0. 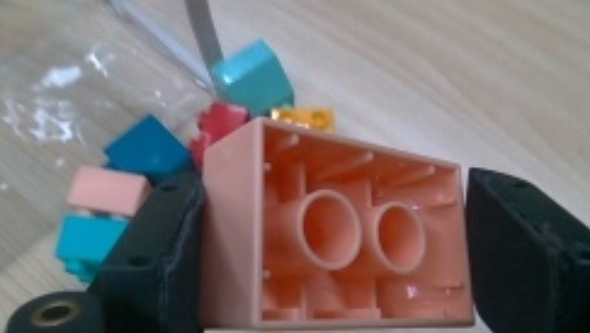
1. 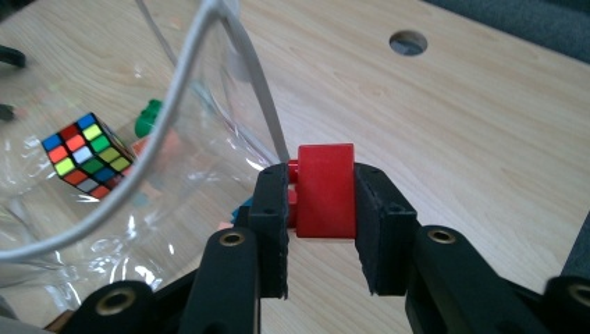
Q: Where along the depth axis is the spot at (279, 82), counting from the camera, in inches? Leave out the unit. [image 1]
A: 15.2
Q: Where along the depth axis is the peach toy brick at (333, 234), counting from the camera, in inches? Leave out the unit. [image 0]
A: 3.7
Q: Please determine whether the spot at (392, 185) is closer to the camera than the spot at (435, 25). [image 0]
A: Yes
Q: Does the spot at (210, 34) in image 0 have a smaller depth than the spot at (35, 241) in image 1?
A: Yes
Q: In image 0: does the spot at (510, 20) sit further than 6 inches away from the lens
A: Yes
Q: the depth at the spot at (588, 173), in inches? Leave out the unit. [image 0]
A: 10.8
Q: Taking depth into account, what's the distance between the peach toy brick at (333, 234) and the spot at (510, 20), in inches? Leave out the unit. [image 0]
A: 10.8
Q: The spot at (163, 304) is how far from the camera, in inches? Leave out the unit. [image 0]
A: 2.7
